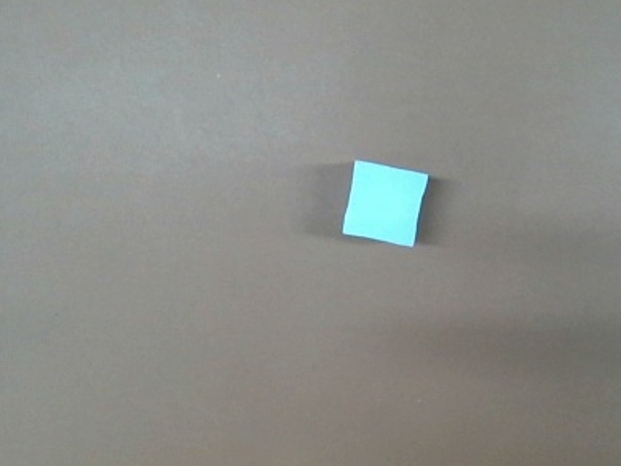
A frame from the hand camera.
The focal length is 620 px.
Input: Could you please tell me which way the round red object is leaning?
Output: It's actually a square, light blue object, lying flat.
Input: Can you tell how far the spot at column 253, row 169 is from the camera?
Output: Approximately 22.3 in
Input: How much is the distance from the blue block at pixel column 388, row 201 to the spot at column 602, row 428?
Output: Approximately 12.1 in
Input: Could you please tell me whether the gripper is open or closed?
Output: No gripper is visible in this photo, so I can't tell whether it is open or closed.
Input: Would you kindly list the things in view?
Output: A light blue block and a brownish-grey surface.
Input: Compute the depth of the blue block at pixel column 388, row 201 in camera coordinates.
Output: Approximately 19.7 in
